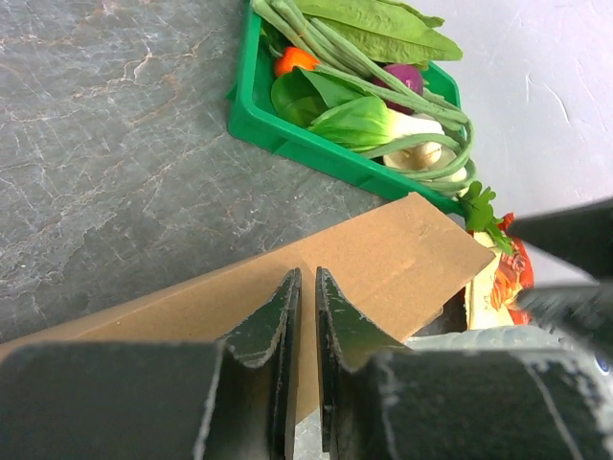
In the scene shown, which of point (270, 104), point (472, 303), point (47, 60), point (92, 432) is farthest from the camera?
point (472, 303)

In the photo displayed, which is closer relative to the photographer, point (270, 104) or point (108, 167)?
point (108, 167)

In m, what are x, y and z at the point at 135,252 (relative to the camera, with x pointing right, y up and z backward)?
(-0.144, -0.018, -0.304)

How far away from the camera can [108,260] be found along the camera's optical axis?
29.0cm

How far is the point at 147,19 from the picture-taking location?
0.37m

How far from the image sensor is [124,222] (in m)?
0.30

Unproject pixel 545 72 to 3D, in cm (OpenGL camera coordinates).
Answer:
(36.8, 25.1, -58.7)

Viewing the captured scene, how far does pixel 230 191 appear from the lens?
1.226ft

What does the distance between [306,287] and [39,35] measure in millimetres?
320

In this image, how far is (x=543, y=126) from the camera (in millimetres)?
614

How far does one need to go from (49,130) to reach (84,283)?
12.3 cm

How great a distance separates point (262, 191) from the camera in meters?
0.40

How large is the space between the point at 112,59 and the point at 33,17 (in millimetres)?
60

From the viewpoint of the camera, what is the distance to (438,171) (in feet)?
1.56

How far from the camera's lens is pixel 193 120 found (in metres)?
0.37

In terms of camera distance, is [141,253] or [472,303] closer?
[141,253]

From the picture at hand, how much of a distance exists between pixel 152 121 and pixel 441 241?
0.913 feet

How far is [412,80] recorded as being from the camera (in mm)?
486

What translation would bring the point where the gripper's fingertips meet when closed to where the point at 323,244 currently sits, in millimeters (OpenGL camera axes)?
(7, 13, -28)

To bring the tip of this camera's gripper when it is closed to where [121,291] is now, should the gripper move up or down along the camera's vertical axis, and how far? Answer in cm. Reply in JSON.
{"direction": "down", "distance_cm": 2.8}

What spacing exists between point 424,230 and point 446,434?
18.6cm

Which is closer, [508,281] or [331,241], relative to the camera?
[331,241]

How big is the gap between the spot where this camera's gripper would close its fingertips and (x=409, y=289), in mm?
60

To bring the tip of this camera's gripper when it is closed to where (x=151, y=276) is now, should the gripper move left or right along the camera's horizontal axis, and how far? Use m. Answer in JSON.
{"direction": "left", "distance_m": 0.129}

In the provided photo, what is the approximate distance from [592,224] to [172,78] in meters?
0.37

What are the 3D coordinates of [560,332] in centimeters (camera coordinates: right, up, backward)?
(12.3, -5.0, -18.5)

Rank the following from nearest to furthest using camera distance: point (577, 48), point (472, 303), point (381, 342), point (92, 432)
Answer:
point (92, 432) < point (381, 342) < point (472, 303) < point (577, 48)
